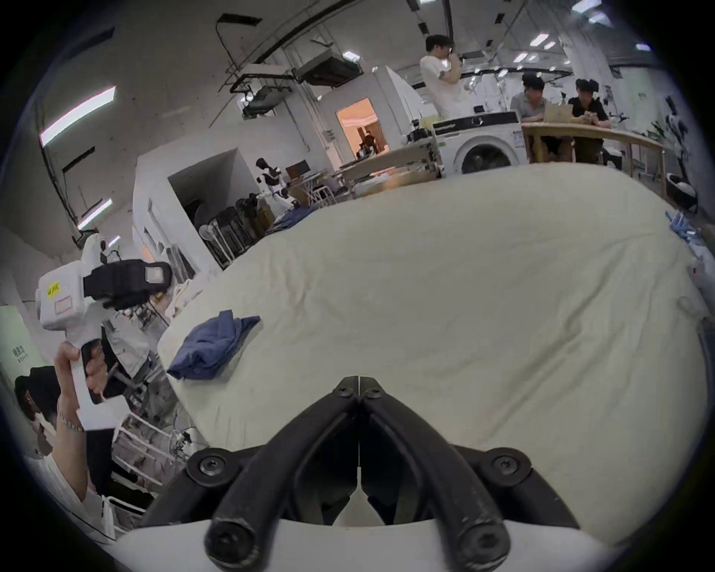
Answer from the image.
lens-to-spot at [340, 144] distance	555 cm
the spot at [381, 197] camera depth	90 cm
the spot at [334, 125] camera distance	518 cm
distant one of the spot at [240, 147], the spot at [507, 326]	the spot at [240, 147]
